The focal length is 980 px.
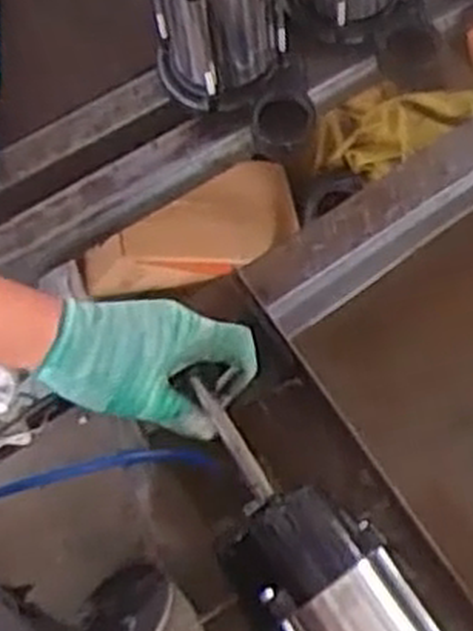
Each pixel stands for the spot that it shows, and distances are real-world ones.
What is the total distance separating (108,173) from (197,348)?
21.4cm

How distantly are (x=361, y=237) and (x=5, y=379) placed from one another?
0.734m

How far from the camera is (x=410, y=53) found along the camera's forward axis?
32.95 inches

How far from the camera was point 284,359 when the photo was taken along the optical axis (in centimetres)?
74.3

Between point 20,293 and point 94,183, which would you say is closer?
point 20,293

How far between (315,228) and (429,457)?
0.300m

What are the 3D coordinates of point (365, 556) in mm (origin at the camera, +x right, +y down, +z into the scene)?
(82, 147, 639)

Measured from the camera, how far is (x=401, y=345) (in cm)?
97.3

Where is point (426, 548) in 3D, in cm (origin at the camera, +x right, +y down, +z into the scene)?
(13.3, 16.0, 71.2)

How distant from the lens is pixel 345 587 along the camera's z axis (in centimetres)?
62.7

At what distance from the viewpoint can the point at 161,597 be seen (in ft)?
4.613

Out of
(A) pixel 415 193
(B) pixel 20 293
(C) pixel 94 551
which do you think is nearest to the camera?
(B) pixel 20 293

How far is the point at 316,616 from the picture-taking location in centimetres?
62.2

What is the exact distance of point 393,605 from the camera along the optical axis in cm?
63.4

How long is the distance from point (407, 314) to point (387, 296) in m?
0.027

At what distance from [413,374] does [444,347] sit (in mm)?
41

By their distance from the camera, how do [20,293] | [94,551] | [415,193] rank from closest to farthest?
[20,293], [415,193], [94,551]

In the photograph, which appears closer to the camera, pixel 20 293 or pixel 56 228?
pixel 20 293

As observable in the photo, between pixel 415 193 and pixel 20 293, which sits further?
pixel 415 193

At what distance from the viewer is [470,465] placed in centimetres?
96.9

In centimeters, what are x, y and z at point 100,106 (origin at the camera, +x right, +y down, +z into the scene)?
(-11.7, -17.9, 84.0)

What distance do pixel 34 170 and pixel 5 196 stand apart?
0.105 feet

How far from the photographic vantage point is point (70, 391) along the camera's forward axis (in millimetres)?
658
